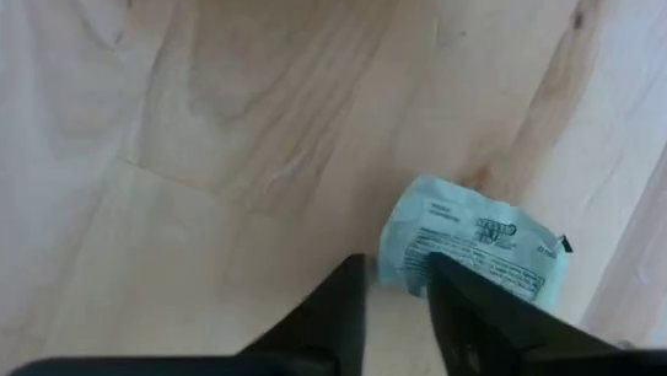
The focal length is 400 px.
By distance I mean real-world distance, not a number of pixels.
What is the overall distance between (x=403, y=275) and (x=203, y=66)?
0.226 feet

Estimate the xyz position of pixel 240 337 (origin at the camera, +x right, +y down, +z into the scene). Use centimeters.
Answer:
(-2.4, 3.9, 10.3)

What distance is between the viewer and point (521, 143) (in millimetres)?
105

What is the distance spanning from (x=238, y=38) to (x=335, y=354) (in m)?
0.07

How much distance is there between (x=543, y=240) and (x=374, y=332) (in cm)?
5.0

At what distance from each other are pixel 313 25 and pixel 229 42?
0.065 ft

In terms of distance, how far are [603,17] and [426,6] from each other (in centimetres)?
5.0

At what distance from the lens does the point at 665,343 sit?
0.12 meters

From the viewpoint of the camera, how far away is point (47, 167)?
92 mm

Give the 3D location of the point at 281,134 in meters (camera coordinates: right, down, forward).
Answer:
(-0.012, -0.013, 0.097)

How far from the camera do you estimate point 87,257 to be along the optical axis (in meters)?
0.10

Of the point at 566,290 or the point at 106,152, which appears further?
the point at 566,290

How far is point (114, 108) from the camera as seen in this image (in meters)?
0.09

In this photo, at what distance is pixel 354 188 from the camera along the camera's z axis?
0.10m

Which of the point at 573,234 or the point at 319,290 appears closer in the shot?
the point at 319,290

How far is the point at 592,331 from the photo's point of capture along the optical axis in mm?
117

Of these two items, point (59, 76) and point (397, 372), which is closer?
point (59, 76)

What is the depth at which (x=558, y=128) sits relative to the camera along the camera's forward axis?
10.6 centimetres

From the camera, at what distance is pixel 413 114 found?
101 mm

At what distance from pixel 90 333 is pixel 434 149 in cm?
9.7

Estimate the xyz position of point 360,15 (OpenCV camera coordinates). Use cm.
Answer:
(0.7, -4.1, 9.6)
